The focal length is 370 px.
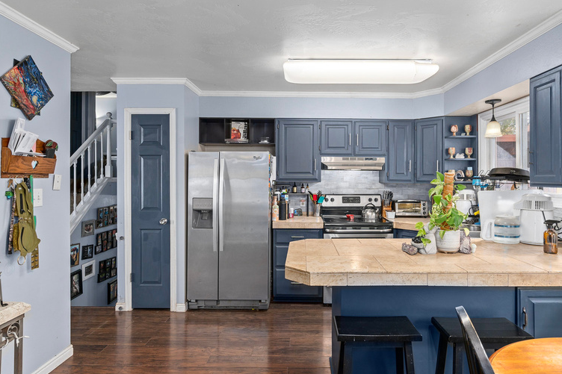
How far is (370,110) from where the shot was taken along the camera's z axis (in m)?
4.39

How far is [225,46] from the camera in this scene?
293 cm

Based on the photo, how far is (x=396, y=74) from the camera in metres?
3.03

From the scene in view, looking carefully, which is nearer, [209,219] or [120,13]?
[120,13]

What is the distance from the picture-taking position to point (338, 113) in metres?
4.39

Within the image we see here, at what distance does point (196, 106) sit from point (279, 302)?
8.14 feet

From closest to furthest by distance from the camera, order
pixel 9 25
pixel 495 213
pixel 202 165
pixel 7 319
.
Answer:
pixel 7 319
pixel 9 25
pixel 495 213
pixel 202 165

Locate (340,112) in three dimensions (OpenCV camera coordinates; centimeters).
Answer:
(73, -91, 439)

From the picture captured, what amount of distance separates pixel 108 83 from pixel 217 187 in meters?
1.64

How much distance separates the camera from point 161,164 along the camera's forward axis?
398 centimetres

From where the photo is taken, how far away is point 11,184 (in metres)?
2.41

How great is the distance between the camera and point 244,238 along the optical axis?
3.94m

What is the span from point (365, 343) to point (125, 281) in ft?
9.78

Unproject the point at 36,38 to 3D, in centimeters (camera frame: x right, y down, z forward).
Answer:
(-168, -103, 262)

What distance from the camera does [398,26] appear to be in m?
2.46

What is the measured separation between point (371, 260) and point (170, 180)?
2.53 m

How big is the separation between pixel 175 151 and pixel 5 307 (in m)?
2.32

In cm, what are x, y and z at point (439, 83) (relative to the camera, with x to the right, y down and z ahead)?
(180, -117, 400)

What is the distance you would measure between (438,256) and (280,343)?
5.22ft

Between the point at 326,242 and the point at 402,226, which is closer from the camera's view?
the point at 326,242

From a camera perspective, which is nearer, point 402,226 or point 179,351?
point 179,351

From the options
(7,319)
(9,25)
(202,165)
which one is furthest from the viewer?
(202,165)

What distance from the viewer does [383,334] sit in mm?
1796
